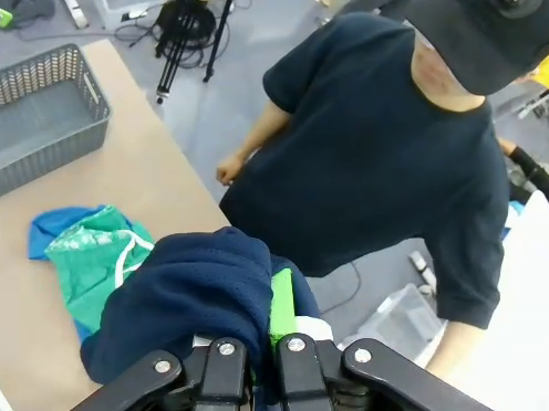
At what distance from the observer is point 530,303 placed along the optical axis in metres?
1.22

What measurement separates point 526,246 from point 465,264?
0.93m

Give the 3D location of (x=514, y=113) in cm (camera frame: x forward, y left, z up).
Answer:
(336.4, -232.4, 89.0)

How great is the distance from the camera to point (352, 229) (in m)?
0.77

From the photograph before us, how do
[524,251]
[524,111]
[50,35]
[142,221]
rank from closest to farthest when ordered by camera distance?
[142,221], [524,251], [50,35], [524,111]

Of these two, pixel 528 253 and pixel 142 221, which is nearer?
pixel 142 221

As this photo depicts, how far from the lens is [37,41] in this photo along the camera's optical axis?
173.7cm

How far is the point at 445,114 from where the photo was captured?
56.3 centimetres

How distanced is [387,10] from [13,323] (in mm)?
2501

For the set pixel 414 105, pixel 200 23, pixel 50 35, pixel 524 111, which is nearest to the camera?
pixel 414 105

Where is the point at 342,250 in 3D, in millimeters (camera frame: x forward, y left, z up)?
(845, -144, -95)

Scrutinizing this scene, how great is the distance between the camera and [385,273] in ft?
6.94

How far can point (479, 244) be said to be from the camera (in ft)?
1.99

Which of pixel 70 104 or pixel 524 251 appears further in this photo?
pixel 524 251

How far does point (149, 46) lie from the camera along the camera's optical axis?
199.8 cm

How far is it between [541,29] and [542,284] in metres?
1.32

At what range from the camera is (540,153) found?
3341 millimetres

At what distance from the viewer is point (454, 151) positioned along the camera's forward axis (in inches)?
22.85

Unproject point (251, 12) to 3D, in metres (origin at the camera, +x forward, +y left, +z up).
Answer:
(2.400, 0.152, 1.246)

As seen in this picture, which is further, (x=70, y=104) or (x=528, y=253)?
(x=528, y=253)

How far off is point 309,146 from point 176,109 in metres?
1.36

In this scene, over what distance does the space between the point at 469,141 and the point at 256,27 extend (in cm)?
211.0

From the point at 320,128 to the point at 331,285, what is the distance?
1.38 metres
